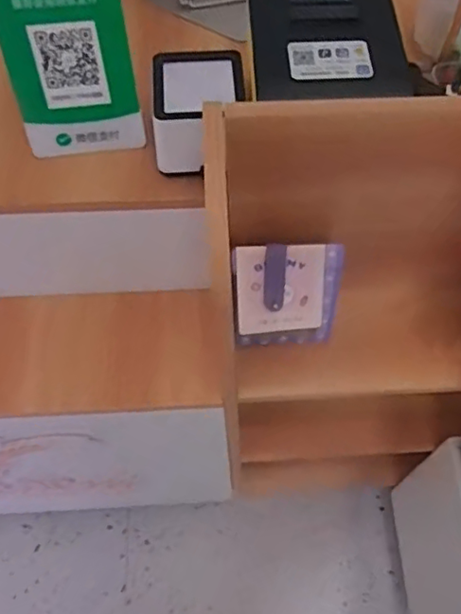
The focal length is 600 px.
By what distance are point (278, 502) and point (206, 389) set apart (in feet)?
2.30

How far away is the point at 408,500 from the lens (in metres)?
1.22

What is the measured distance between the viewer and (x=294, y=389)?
2.310 ft

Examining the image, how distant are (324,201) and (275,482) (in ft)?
2.77

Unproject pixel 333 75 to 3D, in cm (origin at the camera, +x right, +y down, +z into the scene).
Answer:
(8.9, -19.9, 51.5)

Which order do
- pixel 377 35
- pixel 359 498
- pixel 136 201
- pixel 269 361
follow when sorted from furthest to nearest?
pixel 359 498, pixel 269 361, pixel 136 201, pixel 377 35

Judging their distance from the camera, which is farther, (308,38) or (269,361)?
(269,361)

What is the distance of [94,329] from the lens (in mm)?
745

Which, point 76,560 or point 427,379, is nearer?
point 427,379

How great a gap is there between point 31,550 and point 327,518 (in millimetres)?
635

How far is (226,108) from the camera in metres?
0.48

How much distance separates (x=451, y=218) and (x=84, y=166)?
1.262ft

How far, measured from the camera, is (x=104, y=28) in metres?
0.56

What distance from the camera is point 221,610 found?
4.024 feet

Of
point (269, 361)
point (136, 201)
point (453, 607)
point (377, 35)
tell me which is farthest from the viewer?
point (453, 607)

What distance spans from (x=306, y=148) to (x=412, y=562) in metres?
0.97

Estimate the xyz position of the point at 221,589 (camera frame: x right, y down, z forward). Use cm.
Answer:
(-1.7, 59.2, 123.6)

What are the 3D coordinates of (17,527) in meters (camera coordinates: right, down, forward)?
(-0.458, 0.477, 1.305)

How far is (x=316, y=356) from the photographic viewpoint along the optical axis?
2.285 ft

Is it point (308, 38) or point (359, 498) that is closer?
point (308, 38)

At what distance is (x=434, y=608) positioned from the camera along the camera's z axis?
1.13m

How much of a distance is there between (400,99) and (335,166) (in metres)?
0.09

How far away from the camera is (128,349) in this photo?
0.75 meters
